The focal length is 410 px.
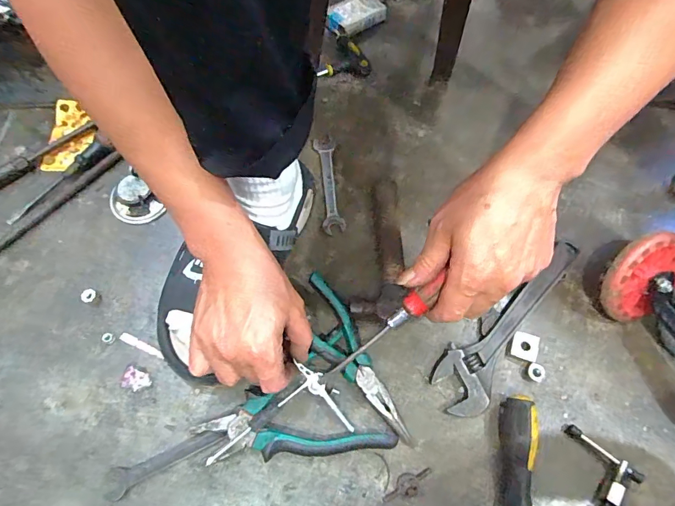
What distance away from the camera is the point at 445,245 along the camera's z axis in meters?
0.320

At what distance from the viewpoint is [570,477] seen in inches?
15.36

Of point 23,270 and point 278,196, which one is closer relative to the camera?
point 278,196

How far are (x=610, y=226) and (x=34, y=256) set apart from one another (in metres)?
0.695

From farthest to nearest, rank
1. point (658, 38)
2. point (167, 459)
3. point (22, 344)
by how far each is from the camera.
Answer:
point (22, 344), point (167, 459), point (658, 38)

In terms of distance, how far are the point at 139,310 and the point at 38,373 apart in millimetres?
111

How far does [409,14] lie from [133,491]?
75.9 centimetres

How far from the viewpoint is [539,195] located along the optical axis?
29.0cm

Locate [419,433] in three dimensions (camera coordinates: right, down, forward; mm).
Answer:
(82, 180, 402)

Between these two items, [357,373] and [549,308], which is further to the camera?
[549,308]

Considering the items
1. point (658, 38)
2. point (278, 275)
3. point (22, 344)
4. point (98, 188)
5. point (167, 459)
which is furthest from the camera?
point (98, 188)

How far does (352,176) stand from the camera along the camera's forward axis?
0.530m

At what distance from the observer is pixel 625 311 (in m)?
0.437

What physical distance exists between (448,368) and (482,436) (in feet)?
0.238

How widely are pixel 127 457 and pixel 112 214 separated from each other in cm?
27.4

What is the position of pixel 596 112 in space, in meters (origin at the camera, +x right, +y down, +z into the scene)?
(0.169, -0.091, 0.268)

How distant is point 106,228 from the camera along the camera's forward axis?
0.483 m

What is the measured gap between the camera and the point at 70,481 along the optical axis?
37.1 cm

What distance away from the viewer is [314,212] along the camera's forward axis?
50.3cm

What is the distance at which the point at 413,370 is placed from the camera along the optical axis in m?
0.427

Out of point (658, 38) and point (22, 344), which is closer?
point (658, 38)

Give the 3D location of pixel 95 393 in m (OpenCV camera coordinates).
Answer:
(-0.244, 0.141, 0.406)

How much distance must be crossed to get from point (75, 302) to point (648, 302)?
0.622 metres
